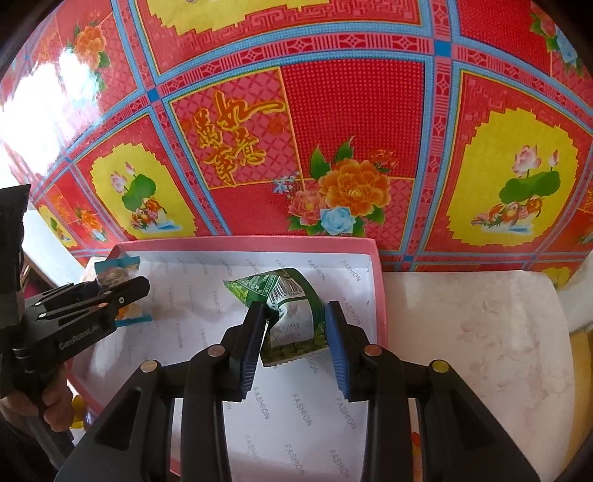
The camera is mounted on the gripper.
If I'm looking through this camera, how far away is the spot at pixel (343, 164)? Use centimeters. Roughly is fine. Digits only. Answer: 11
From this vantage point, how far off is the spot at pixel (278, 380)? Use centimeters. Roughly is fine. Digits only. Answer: 13
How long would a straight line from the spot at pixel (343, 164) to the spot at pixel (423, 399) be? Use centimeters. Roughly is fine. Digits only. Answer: 11
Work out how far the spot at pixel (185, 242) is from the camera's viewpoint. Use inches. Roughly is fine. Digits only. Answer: 8
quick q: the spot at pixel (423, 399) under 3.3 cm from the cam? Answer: No
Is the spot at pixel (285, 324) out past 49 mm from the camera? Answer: Yes
